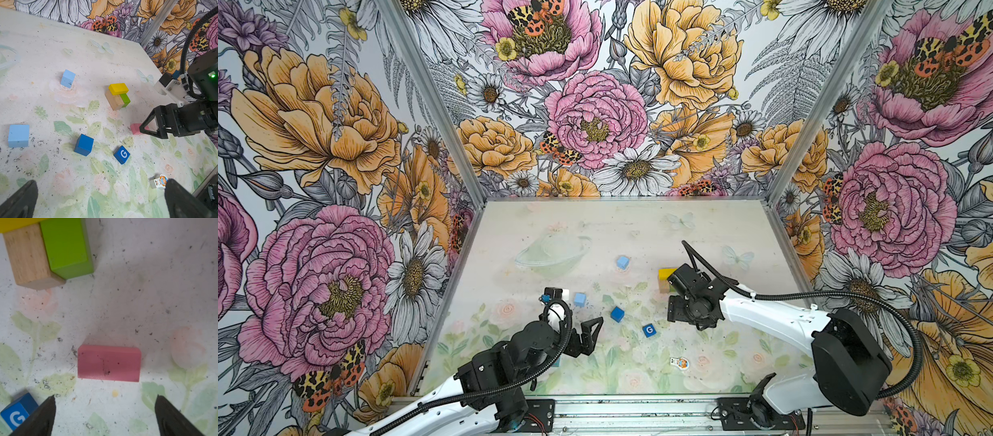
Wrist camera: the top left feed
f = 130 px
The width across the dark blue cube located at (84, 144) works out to 34 millimetres.
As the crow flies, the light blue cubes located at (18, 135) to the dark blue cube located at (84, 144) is 119 millimetres.
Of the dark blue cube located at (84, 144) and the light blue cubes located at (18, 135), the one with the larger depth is the dark blue cube.
